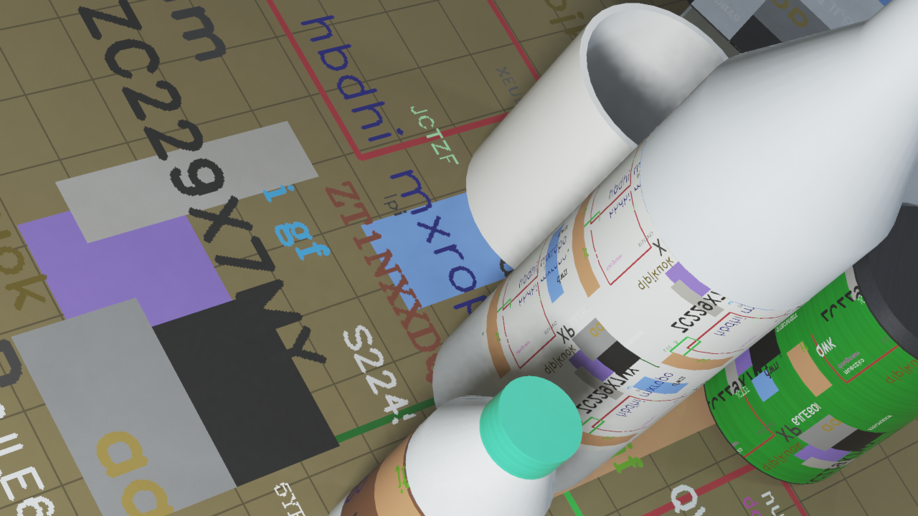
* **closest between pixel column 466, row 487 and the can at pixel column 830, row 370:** pixel column 466, row 487
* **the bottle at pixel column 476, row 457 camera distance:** 62.9cm
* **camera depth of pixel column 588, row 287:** 66.9cm
